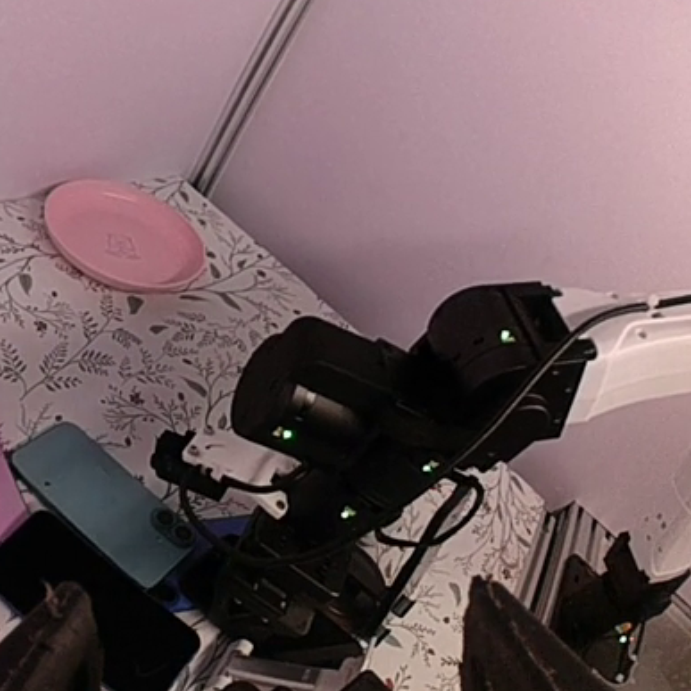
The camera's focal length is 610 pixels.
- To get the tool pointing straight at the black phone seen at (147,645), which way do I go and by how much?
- 0.086 m left and 0.263 m down
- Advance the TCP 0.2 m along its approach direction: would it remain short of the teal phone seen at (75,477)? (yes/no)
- yes
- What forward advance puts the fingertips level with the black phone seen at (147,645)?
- about 0.160 m
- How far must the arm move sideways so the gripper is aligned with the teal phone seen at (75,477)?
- 0.152 m left
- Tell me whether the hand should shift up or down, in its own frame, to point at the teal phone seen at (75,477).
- down
